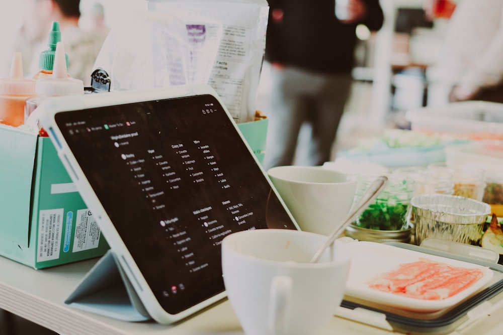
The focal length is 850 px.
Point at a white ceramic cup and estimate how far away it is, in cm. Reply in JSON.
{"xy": [314, 195], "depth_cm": 88.7}
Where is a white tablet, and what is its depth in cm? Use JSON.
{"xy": [165, 187], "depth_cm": 76.7}
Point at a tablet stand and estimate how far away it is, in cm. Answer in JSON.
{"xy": [108, 292], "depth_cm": 76.4}
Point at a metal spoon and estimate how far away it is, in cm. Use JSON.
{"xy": [354, 213], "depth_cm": 73.2}
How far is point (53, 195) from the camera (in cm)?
79.3
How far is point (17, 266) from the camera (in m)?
0.816
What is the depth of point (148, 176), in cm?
76.0
